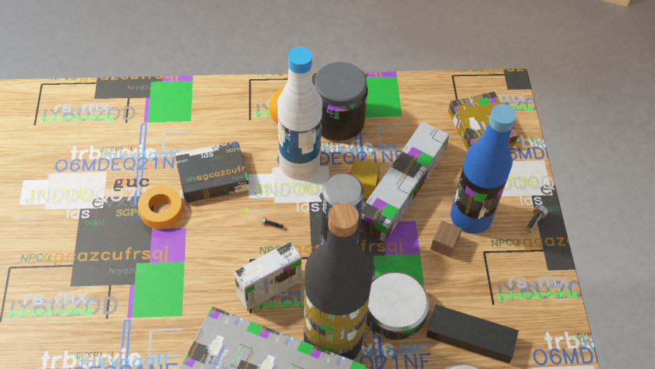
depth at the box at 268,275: 42.5 in
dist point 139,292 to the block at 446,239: 16.4 in
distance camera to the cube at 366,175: 47.3 in
